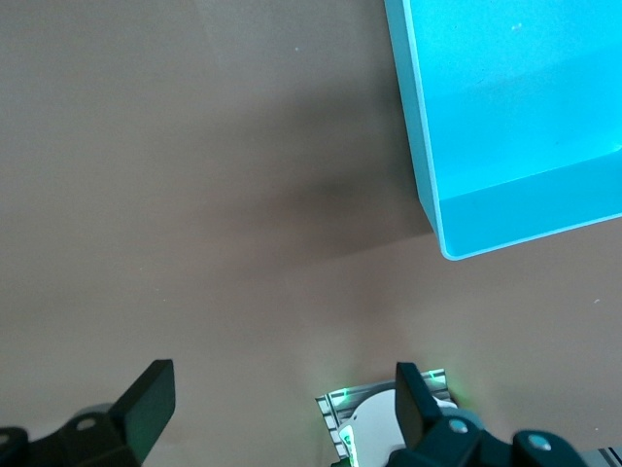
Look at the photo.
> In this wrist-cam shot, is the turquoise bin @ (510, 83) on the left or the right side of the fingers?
Right
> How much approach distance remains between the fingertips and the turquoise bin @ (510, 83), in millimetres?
218 millimetres
